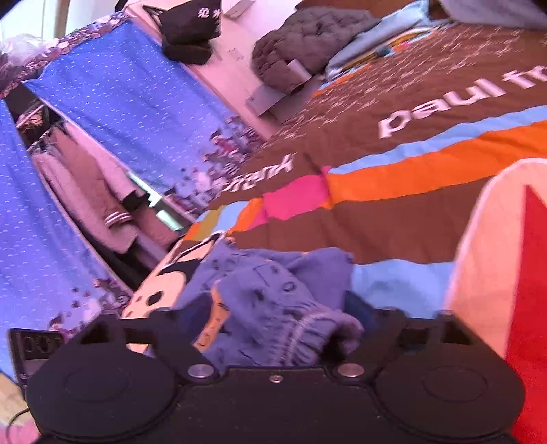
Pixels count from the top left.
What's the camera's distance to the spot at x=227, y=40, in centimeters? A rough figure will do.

134

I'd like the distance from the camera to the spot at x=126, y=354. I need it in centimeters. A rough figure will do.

6

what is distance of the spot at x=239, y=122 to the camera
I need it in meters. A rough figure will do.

1.23

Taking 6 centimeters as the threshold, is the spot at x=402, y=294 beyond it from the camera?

yes

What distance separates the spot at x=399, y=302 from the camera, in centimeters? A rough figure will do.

13

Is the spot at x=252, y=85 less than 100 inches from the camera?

yes

